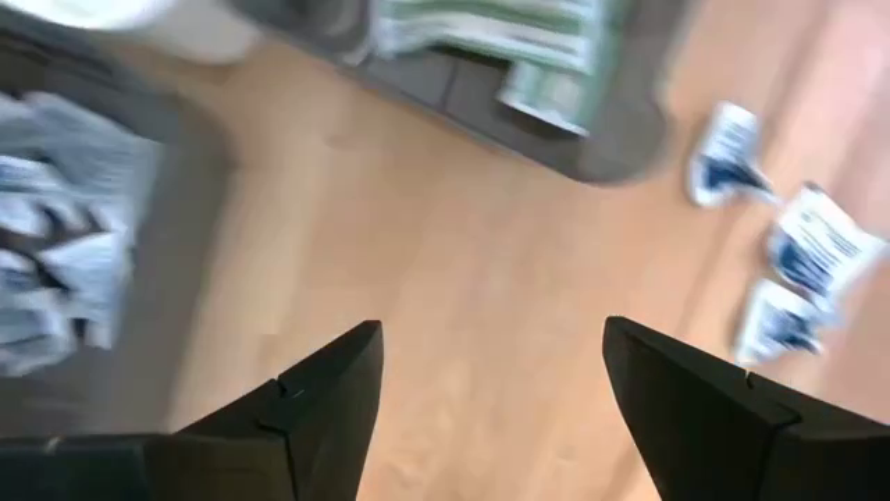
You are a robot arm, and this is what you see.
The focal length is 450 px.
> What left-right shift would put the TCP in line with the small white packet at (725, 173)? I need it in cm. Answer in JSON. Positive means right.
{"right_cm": 12.0}
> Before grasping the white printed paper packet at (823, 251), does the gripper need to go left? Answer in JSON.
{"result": false}
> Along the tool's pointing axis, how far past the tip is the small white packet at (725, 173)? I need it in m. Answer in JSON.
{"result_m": 0.115}
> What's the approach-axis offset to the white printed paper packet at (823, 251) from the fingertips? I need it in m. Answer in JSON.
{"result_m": 0.115}
